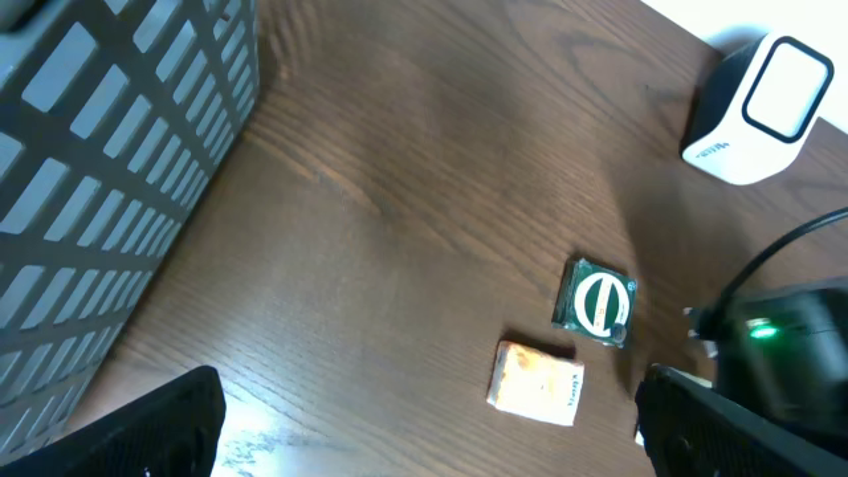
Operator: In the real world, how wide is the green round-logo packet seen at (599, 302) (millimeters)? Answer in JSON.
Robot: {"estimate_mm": 67}
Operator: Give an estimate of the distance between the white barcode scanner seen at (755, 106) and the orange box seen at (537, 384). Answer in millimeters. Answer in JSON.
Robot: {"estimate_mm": 329}
